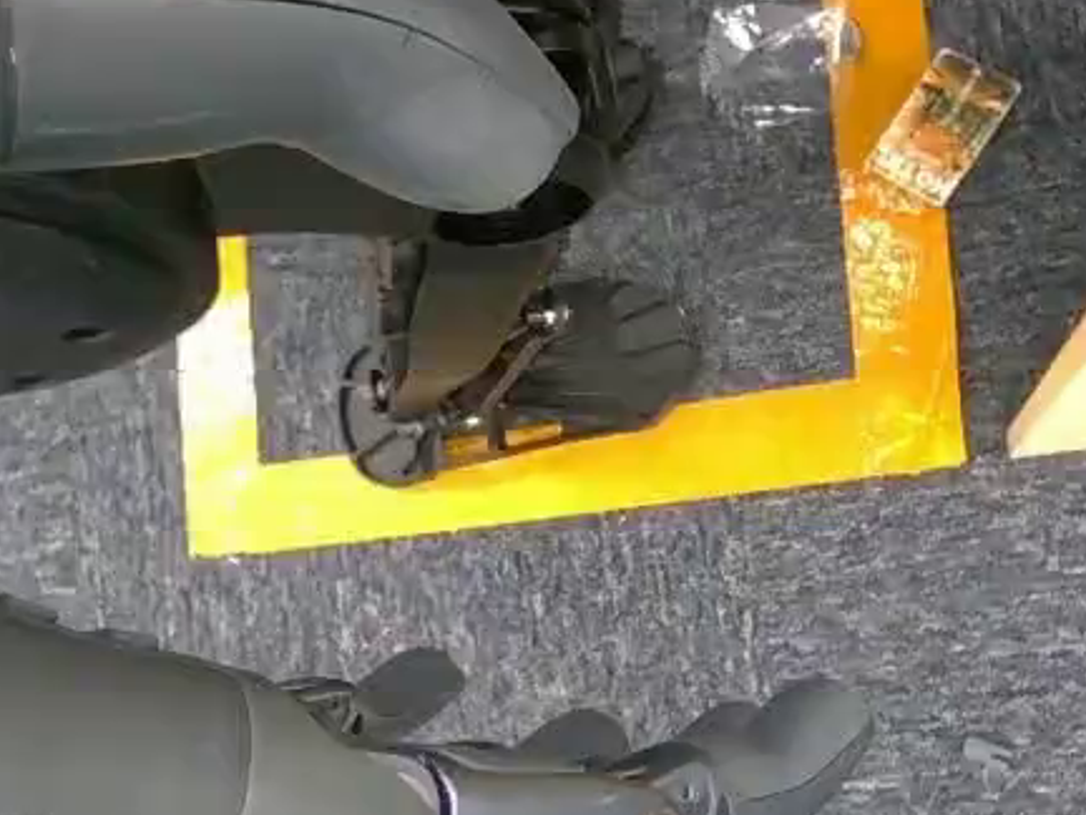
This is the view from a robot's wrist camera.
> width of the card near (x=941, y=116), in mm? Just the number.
53
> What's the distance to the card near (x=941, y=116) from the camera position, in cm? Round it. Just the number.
66
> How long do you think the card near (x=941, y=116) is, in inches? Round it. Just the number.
3
